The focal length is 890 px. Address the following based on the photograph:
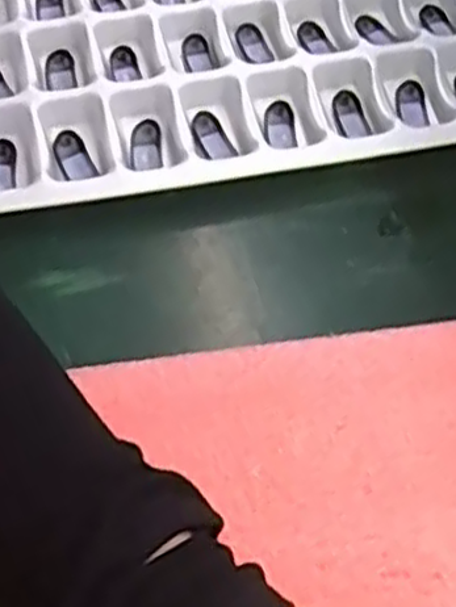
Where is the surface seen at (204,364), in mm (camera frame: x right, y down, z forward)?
(-8, 22, 319)

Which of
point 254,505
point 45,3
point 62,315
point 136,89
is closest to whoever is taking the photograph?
point 254,505

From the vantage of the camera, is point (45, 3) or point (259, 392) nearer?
point (259, 392)

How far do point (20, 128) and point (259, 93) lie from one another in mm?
108

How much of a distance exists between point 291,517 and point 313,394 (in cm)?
4.5

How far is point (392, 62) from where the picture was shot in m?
0.41

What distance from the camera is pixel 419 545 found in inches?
11.07

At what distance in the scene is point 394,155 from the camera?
37.9 cm

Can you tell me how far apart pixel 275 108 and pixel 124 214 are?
0.09 metres

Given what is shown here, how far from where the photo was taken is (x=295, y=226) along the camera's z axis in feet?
1.21

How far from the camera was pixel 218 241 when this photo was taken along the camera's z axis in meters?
0.36

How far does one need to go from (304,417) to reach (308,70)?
17.3cm

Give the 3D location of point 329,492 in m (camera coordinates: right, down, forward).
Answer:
(0.033, 0.062, 0.292)

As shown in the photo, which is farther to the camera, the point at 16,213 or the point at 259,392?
the point at 16,213

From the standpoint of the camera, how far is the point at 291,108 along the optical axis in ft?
1.32

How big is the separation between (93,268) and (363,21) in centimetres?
19.1

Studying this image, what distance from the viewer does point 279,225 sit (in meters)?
0.37

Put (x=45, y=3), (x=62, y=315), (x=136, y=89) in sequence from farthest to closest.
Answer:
(x=45, y=3)
(x=136, y=89)
(x=62, y=315)

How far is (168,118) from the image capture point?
392 millimetres

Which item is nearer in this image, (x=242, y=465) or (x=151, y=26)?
(x=242, y=465)

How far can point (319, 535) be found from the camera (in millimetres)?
284

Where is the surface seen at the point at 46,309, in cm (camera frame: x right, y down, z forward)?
(-7.2, 0.2, 35.5)

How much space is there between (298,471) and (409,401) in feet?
0.15
